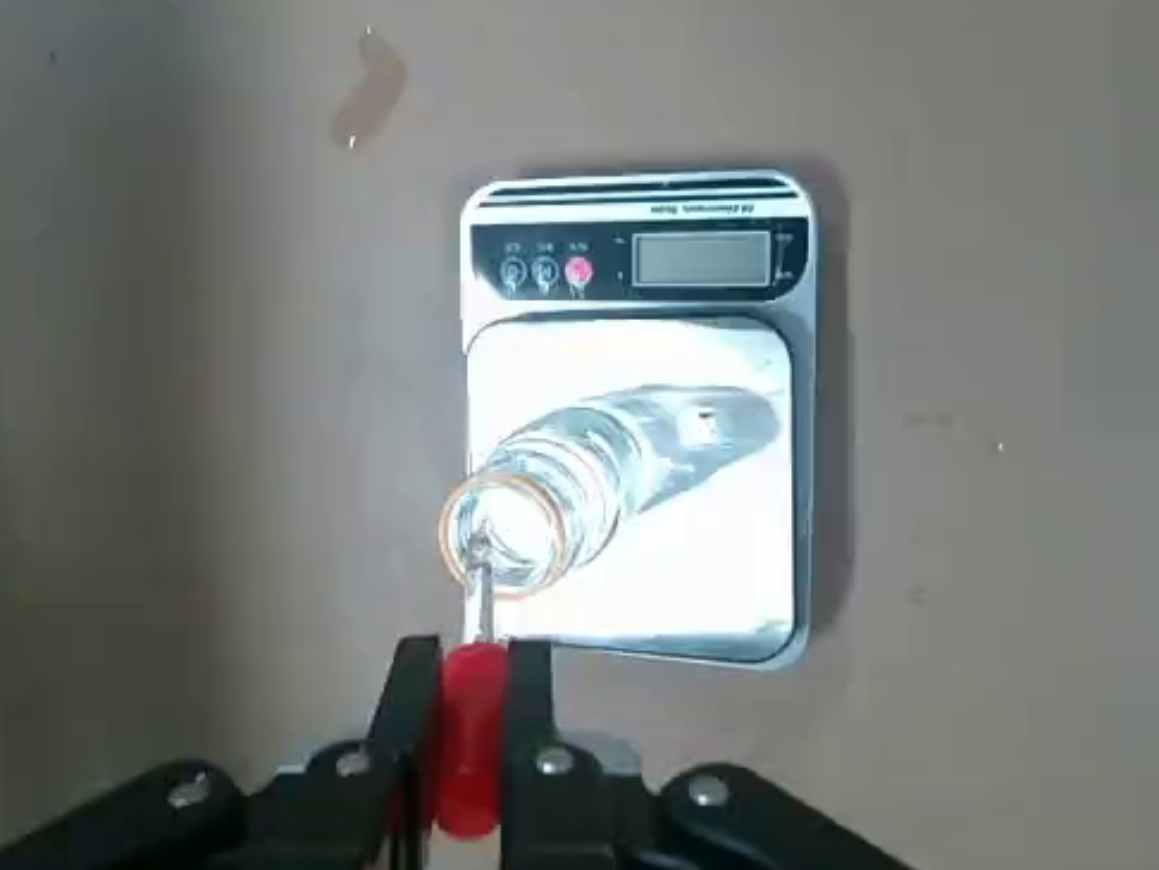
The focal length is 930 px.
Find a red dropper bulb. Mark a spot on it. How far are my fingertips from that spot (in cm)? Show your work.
Where the fingertips would meet: pixel (479, 685), depth ≈ 15.6 cm
Red dropper bulb: pixel (473, 740), depth ≈ 13.4 cm
Forward = object depth - fingertip depth = 13.4 - 15.6 = -2.2 cm
Right of the fingertips ≈ 0.0 cm
Down from the fingertips ≈ 0.0 cm
Distance = √(forward² + right² + down²) = √((-2.2)² + 0.0² + 0.0²) = 2.2 cm
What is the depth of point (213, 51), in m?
0.45
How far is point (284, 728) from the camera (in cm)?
49.0
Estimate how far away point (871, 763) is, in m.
0.40
